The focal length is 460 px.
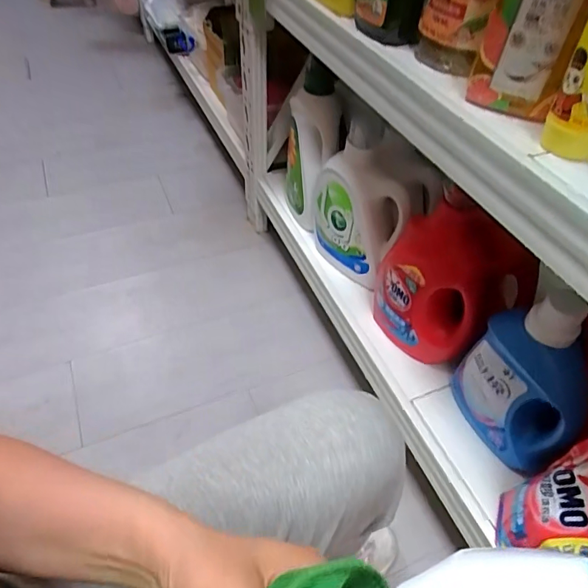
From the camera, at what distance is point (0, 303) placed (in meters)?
1.031

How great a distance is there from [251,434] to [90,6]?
86.35 inches

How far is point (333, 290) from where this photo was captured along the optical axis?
95.7 centimetres

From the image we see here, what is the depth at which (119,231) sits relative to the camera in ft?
3.973

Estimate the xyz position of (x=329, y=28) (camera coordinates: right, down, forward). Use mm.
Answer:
(48, -360, 617)

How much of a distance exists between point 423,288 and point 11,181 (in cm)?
131.6

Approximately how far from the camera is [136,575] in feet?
0.812

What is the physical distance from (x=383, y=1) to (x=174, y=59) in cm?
118.7

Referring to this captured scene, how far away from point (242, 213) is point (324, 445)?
941 millimetres

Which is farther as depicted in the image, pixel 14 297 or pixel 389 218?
pixel 14 297

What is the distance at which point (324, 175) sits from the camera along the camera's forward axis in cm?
79.5

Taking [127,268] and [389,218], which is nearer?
[389,218]

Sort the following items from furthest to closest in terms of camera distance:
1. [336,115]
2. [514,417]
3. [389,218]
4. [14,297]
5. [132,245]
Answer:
1. [132,245]
2. [14,297]
3. [336,115]
4. [389,218]
5. [514,417]

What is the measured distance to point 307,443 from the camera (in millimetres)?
360

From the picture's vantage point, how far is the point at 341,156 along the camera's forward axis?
0.775 m

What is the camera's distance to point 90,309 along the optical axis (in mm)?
1022

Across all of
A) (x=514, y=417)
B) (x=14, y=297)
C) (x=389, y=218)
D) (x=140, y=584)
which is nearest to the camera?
(x=140, y=584)

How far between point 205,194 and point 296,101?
19.97 inches

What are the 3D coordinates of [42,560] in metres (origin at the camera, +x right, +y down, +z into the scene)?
(-0.146, 0.155, 0.264)

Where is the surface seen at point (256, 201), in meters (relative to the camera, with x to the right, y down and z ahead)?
(-0.095, -0.233, 1.153)

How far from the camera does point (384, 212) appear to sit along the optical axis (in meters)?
0.773

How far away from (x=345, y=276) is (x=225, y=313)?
1.024 feet
